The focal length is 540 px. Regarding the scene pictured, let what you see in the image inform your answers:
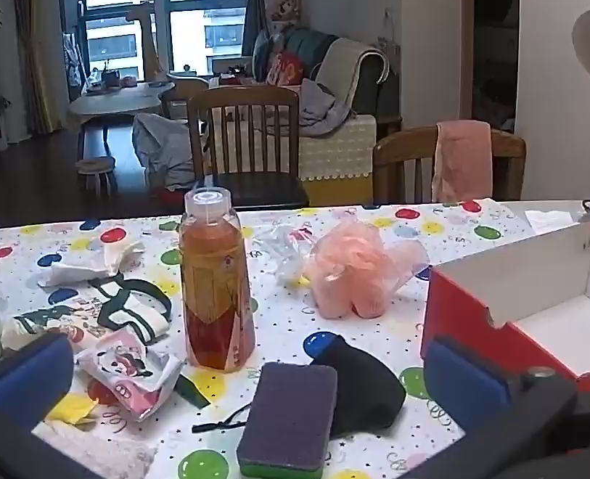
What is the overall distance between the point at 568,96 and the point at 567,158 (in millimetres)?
146

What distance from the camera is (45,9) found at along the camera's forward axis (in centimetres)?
434.7

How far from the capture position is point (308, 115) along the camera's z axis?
7.096 feet

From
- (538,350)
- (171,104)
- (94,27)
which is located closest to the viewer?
(538,350)

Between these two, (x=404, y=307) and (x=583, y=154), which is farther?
(x=583, y=154)

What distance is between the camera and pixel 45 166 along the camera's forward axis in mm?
3759

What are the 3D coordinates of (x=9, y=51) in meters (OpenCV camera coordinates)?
(-2.545, -1.674, 4.148)

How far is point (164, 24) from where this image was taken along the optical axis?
15.532 feet

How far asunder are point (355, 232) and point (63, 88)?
493.0cm

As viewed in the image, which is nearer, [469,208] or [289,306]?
[289,306]

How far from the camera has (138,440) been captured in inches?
17.53

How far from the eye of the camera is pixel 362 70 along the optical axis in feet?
7.366

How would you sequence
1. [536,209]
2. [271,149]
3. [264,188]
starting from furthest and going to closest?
[271,149] > [264,188] > [536,209]

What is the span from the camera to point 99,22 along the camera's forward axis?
4.665m

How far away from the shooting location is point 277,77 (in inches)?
141.96

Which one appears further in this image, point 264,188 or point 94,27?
point 94,27

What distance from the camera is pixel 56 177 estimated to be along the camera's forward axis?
3.517 m

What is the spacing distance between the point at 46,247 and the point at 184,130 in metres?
2.043

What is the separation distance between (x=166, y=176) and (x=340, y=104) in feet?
3.488

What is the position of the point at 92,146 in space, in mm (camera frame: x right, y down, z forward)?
(-1457, -667, 3677)

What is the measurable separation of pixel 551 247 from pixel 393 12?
195.9cm

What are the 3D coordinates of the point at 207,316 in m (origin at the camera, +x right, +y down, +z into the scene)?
(-0.083, 0.074, 0.513)

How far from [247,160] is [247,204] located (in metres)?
0.369
